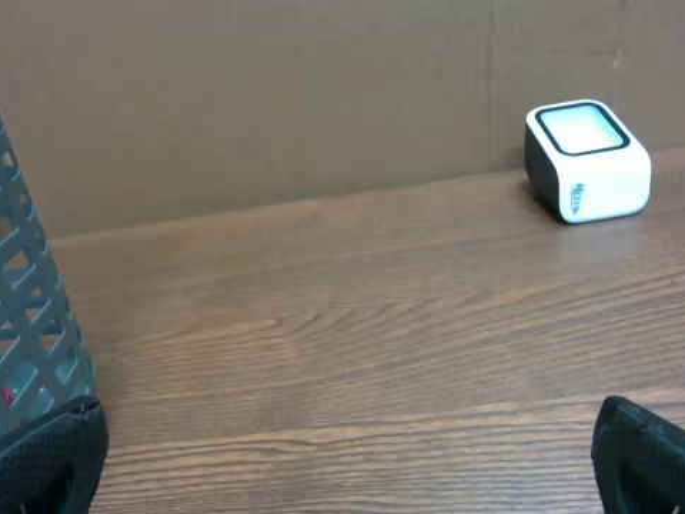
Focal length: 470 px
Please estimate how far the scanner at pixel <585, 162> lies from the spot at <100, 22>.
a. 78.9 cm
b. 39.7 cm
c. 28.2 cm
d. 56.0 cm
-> d.
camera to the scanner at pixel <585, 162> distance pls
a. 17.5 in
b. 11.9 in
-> a.
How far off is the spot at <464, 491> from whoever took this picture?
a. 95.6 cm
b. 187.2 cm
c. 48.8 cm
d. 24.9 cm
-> d.
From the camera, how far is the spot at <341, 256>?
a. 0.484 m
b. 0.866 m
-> a.
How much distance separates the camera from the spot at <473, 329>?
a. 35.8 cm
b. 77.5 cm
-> a.
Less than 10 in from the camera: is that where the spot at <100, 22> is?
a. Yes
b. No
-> b.
